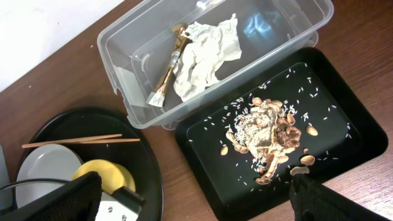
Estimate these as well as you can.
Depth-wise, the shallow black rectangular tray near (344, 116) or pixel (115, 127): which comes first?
shallow black rectangular tray near (344, 116)
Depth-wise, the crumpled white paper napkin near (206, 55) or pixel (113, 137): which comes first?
crumpled white paper napkin near (206, 55)
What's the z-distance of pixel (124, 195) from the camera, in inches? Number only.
9.6
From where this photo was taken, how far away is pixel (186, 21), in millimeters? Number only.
408
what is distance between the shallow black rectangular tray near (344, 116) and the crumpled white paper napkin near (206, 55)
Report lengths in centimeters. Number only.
24.8
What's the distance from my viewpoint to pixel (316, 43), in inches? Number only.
13.4
